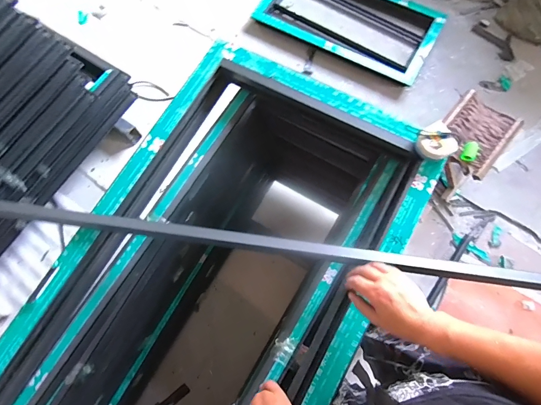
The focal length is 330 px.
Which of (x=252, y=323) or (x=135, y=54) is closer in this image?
(x=252, y=323)

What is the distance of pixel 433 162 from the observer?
2.249 ft

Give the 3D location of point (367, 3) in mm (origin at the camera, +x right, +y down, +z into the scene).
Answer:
(540, -1121, 1915)

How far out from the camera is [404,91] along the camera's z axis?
5.744 feet

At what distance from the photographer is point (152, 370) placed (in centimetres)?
123.1

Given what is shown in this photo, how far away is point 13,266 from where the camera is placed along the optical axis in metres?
1.378

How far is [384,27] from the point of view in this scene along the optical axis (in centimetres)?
189.4

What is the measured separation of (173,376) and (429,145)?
1218 mm

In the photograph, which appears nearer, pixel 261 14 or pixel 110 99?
pixel 110 99

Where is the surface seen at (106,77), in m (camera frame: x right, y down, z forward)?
(-0.680, -0.515, 1.344)

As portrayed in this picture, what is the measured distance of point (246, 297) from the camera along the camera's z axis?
1.369m

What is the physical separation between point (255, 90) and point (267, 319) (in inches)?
37.69

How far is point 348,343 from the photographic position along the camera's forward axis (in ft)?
1.910

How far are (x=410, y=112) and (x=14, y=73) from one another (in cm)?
174.4

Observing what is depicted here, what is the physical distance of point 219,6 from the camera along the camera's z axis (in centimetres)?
188.4

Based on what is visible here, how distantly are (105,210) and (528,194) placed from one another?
175.5cm

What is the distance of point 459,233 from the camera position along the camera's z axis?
4.903 ft

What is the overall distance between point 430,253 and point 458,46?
119.7 centimetres

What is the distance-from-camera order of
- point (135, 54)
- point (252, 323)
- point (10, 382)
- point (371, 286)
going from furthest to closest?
point (135, 54) → point (252, 323) → point (10, 382) → point (371, 286)

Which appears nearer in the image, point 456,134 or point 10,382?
point 10,382

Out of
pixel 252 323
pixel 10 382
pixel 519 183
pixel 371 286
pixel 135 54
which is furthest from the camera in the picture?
pixel 135 54

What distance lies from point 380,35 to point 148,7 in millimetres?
1336

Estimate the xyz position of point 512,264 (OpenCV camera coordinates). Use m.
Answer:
(1.023, 0.268, 1.430)
